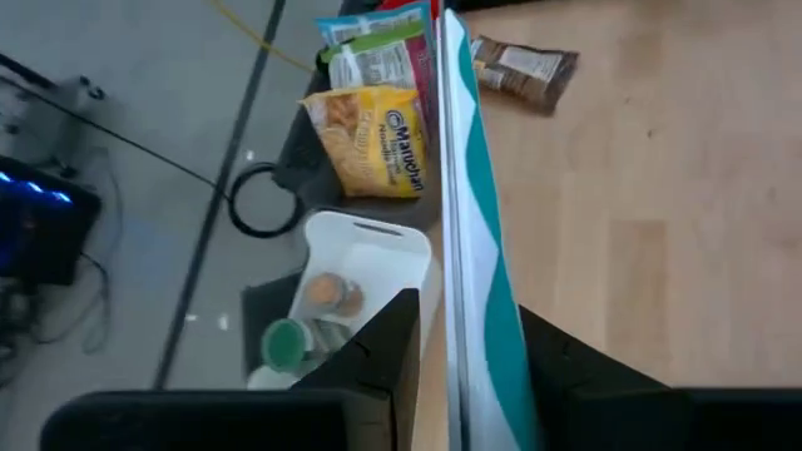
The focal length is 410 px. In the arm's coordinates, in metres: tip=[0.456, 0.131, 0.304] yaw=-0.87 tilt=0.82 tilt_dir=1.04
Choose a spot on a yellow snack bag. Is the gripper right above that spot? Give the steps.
Yellow snack bag: at (366, 118)
Going straight down, the gripper lands at: (525, 375)
Offset right in the picture ≈ -0.115 m
Offset up in the picture ≈ 0.232 m
Picture right, in the arm's axes = (cos(yaw), sin(yaw)) = (cos(-0.87), sin(-0.87)) = (0.645, -0.764)
Picture up, in the arm's axes = (-sin(yaw), cos(yaw)) = (0.764, 0.645)
Move = offset right * picture right + offset up * picture up = -0.115 * (0.645, -0.764) + 0.232 * (0.764, 0.645) = (0.103, 0.238) m
Goal = tip + move = (0.456, 0.131) + (0.103, 0.238) = (0.559, 0.369) m
Length of the move = sqrt(0.103^2 + 0.238^2) = 0.259 m
Lined up (within 0.02 m)? 0.259 >= 0.02, so no
